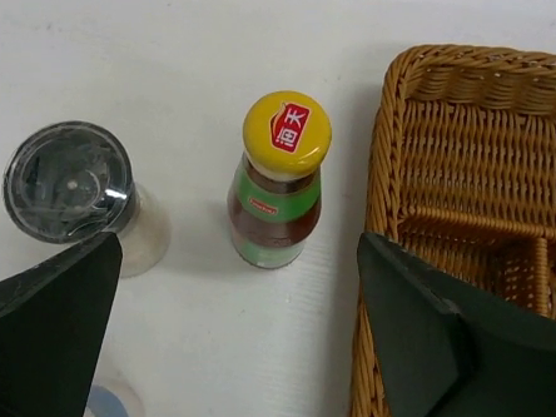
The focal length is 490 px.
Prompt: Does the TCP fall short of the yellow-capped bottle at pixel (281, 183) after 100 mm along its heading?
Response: no

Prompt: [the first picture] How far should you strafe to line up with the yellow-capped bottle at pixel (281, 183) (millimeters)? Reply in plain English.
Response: With respect to the gripper tips, the lateral displacement of the yellow-capped bottle at pixel (281, 183) is 16 mm right.

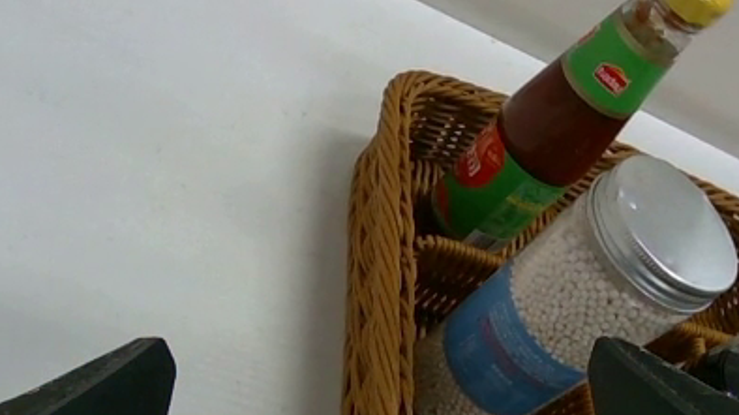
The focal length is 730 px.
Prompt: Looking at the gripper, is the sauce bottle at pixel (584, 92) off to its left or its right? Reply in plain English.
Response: For alignment with the sauce bottle at pixel (584, 92), the direction of travel is right.

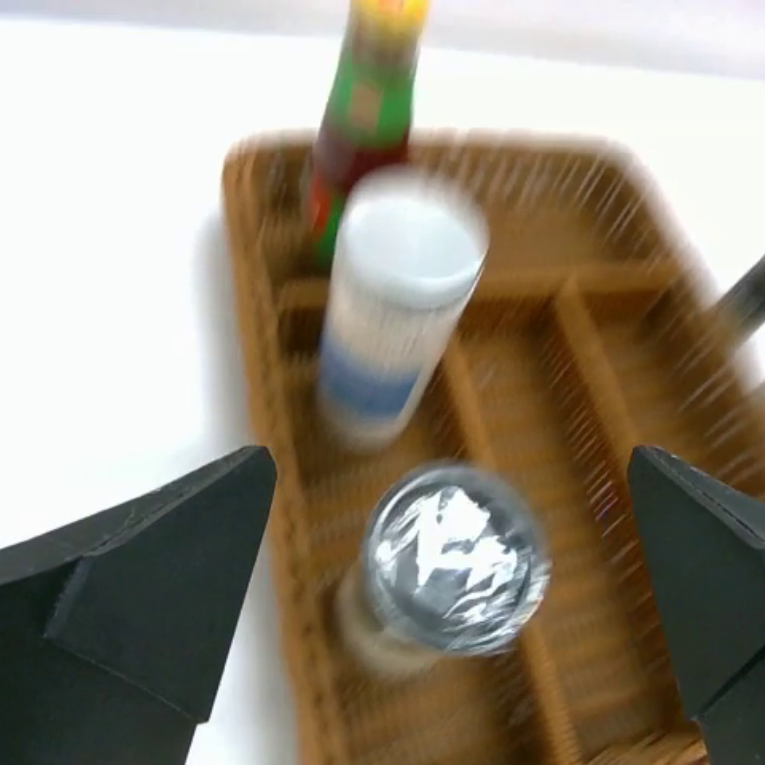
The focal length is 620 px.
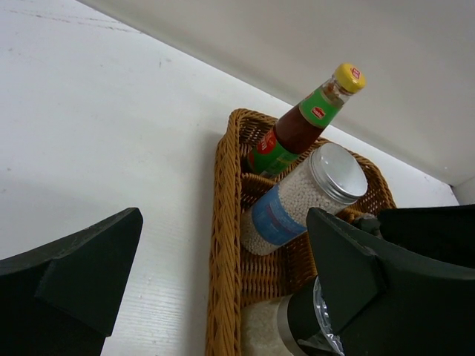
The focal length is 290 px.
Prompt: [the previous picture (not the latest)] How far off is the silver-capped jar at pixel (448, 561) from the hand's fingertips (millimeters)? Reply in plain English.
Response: Distance from the fingertips to the silver-capped jar at pixel (448, 561): 65 mm.

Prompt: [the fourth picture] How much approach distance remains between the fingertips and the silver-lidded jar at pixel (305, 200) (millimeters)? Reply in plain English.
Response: The forward offset of the silver-lidded jar at pixel (305, 200) from the gripper's fingertips along the gripper's pointing direction is 72 mm.

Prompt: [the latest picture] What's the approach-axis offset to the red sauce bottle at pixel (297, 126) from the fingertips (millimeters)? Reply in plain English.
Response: The approach-axis offset between the TCP and the red sauce bottle at pixel (297, 126) is 177 mm.

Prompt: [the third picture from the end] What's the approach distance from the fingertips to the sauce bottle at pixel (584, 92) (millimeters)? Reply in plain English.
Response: The gripper's remaining advance to be level with the sauce bottle at pixel (584, 92) is 179 mm.

